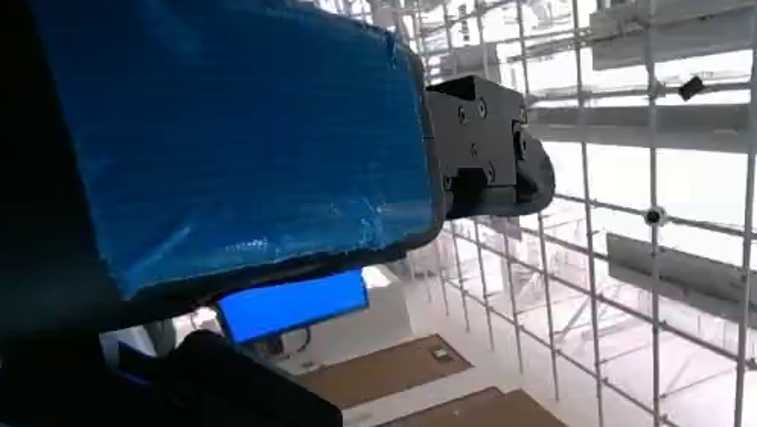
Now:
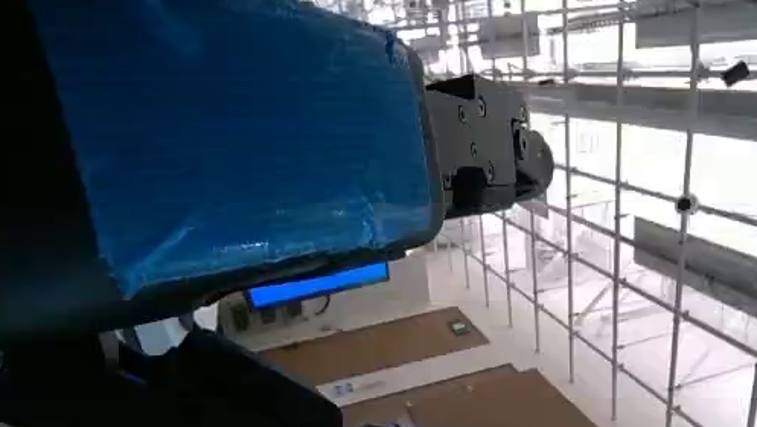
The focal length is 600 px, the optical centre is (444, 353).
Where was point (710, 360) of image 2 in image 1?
[692, 368]
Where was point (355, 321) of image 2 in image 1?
[337, 355]
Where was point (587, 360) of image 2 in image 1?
[571, 377]
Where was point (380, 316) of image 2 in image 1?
[362, 348]
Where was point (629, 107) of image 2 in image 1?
[592, 127]
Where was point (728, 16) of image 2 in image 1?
[679, 34]
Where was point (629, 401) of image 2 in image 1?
[616, 414]
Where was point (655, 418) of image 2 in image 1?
out of view
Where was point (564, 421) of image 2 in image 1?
out of view
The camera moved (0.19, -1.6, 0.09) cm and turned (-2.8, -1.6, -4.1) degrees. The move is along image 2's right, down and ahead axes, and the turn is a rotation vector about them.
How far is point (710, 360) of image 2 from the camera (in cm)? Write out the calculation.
In image 1: (692, 368)
Lens distortion: small
Without the rotation = (692, 368) rotated by (2.8, 1.6, 4.1) degrees = (711, 357)
Parallax in y = 357 - 360 = -3 px, too small to triangulate
Estimated depth ≈ 327.2 cm
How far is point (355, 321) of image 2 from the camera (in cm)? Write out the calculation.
In image 1: (337, 355)
Lens distortion: small
Without the rotation = (337, 355) rotated by (2.8, 1.6, 4.1) degrees = (355, 319)
Parallax in y = 319 - 321 = -2 px, too small to triangulate
Estimated depth ≈ 521.9 cm
